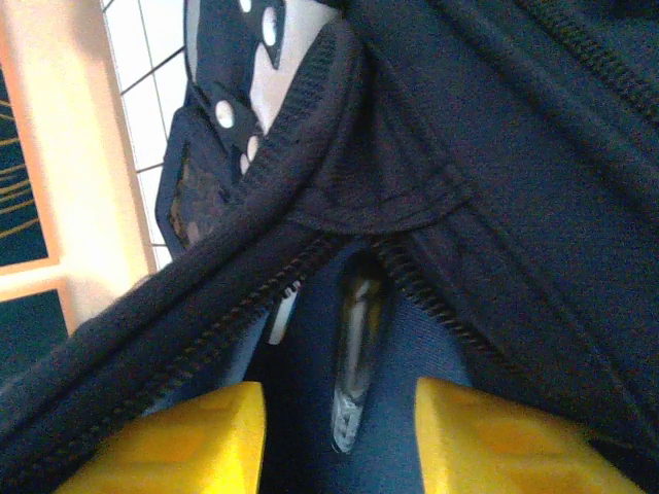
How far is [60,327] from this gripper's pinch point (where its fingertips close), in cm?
59.4

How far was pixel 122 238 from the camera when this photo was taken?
23.35 inches

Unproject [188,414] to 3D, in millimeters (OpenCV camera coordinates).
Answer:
(-26, 30, 74)

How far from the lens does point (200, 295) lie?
0.063 metres

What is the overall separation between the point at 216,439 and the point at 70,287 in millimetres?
597

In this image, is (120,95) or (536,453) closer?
(536,453)

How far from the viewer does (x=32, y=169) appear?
519 millimetres

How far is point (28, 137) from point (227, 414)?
23.62 inches

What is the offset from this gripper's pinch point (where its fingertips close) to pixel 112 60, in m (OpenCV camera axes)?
(-0.280, -0.280, 0.424)

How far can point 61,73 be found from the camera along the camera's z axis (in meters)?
0.533

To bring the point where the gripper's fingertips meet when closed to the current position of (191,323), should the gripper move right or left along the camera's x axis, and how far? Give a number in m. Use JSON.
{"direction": "left", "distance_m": 0.023}

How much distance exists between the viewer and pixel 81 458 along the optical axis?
5.9 cm

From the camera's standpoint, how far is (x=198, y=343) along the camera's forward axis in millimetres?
63

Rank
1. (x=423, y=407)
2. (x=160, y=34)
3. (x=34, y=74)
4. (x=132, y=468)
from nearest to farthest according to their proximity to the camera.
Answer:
1. (x=132, y=468)
2. (x=423, y=407)
3. (x=160, y=34)
4. (x=34, y=74)

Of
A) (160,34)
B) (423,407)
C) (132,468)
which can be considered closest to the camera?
(132,468)

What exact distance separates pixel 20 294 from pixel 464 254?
61.8cm

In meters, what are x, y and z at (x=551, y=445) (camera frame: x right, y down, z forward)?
(0.034, 0.030, 0.062)

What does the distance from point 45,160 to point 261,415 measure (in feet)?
1.926

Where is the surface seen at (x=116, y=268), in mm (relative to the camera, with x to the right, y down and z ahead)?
(-311, 24, 593)

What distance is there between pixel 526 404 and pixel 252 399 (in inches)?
2.07

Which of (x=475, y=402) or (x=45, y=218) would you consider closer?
(x=475, y=402)

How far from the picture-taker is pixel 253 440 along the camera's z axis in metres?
0.083

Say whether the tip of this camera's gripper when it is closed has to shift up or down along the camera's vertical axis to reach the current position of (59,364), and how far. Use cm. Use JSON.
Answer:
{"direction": "up", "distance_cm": 1.9}

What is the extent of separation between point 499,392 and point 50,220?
0.613 metres

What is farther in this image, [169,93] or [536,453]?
[169,93]

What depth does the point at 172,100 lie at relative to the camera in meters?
0.433

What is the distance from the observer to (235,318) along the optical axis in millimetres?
66
